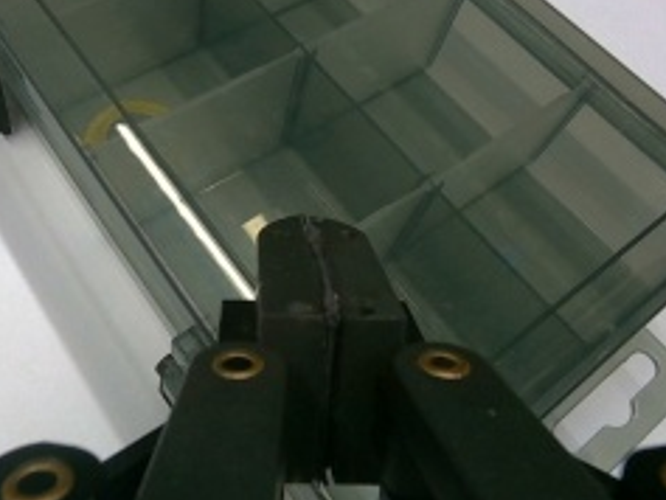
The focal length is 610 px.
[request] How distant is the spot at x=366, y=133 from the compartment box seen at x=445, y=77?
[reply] Approximately 7.5 cm.
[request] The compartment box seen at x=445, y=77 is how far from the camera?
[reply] Approximately 21.6 cm.
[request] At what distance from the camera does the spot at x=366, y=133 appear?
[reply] Approximately 15.5 cm.
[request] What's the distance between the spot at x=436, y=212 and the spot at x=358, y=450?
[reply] Approximately 8.0 cm.
